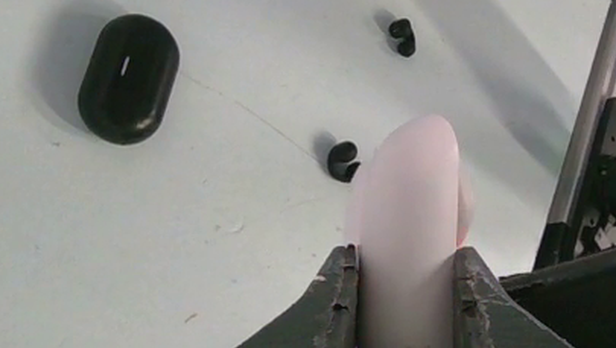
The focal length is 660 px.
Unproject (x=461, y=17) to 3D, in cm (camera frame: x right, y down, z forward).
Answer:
(12.5, -12.7, 51.7)

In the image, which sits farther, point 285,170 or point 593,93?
point 593,93

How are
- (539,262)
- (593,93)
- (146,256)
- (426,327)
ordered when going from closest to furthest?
(426,327), (146,256), (539,262), (593,93)

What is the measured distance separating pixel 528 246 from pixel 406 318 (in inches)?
16.75

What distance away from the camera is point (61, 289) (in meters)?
0.321

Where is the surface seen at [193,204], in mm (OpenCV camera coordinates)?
(-59, 16, 363)

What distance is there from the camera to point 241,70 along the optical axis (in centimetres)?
39.3

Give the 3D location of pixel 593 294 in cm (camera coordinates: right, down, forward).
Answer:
(6.4, 2.7, 13.7)

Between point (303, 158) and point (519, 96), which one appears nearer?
point (303, 158)

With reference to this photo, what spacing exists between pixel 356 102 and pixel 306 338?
355mm

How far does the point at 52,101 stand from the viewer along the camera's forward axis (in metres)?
0.332

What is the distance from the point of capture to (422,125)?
0.144m

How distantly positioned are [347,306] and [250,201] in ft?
0.911

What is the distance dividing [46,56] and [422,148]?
0.812 feet

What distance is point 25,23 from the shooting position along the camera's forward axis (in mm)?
331

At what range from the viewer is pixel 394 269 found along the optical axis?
13.4 cm

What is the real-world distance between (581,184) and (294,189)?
1.012ft

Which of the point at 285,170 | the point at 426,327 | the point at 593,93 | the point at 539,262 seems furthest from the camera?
the point at 593,93

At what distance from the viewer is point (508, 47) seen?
21.58 inches

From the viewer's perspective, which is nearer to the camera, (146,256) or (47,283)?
(47,283)

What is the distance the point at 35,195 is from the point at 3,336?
0.063 m

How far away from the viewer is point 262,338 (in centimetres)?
9.5

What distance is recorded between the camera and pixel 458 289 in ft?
0.387
